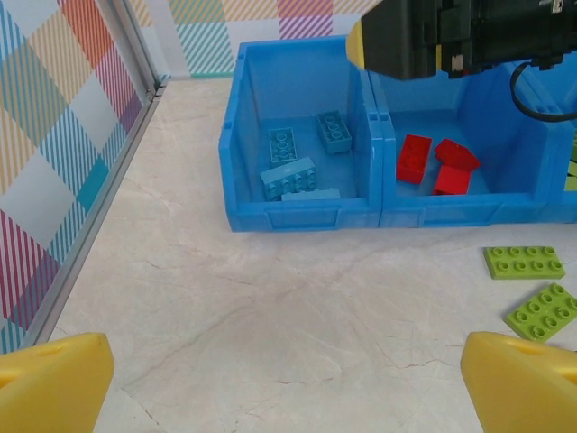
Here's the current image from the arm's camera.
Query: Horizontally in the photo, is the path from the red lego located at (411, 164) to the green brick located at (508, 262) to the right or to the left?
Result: right
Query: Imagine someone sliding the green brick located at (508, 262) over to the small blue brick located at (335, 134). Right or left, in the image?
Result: left
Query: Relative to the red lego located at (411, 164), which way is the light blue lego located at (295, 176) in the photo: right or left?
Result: left
